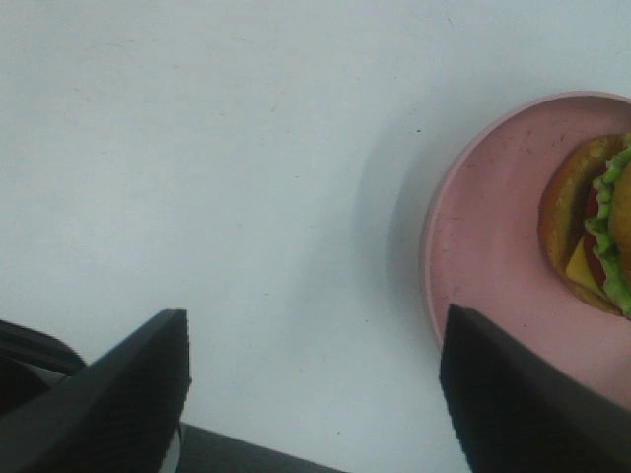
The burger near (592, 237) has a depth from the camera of 261mm.
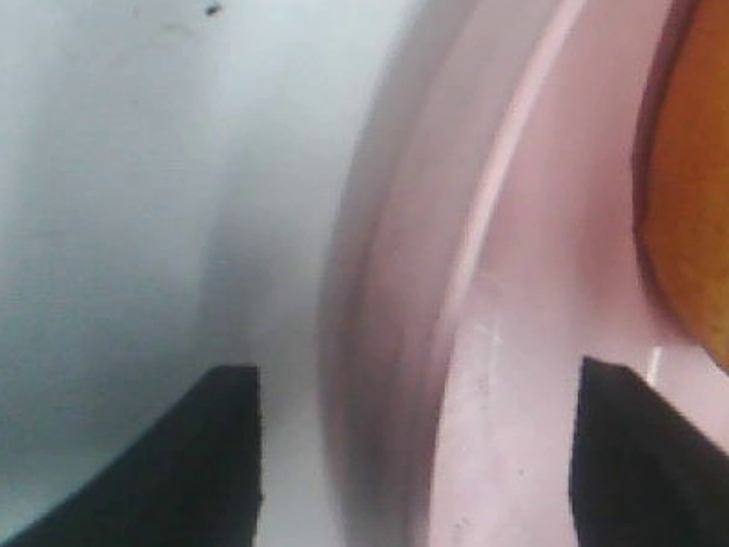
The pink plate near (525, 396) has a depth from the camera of 167mm.
